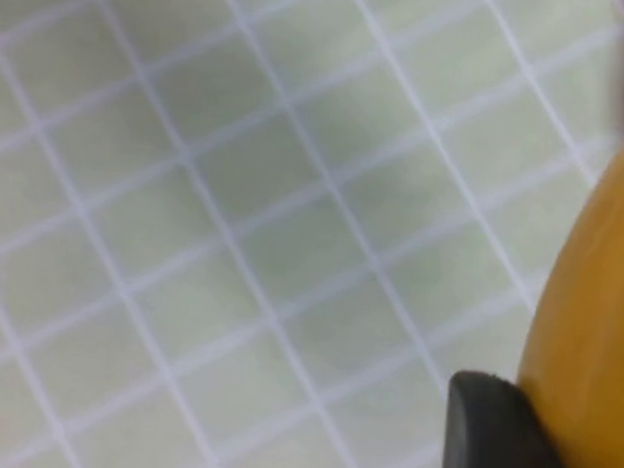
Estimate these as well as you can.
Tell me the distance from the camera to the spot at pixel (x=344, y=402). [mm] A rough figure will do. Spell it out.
three hundred seventy millimetres
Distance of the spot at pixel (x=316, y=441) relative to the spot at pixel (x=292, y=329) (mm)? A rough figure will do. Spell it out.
forty-seven millimetres
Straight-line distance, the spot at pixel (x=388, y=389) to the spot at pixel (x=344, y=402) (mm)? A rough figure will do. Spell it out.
nineteen millimetres
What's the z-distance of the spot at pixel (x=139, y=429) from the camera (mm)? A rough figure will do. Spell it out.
three hundred sixty-six millimetres
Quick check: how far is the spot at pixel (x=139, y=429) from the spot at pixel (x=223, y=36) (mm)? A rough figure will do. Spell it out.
one hundred seventy-one millimetres
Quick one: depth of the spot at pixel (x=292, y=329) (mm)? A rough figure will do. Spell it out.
three hundred seventy-four millimetres
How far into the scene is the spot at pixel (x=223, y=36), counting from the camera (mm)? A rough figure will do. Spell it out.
three hundred ninety-five millimetres
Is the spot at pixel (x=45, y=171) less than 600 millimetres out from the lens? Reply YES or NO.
YES
